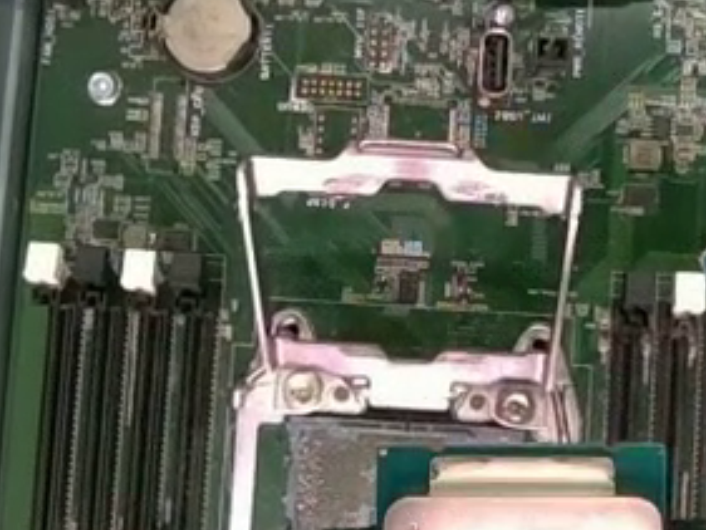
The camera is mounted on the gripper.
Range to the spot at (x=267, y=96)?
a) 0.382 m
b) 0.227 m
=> b
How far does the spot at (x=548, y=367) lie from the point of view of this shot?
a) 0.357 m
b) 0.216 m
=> b
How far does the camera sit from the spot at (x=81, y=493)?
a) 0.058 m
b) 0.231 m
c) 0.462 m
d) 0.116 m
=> b
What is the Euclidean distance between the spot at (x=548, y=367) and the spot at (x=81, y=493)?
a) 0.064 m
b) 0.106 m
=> b
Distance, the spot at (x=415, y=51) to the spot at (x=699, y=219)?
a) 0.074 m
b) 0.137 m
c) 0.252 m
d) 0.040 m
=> a
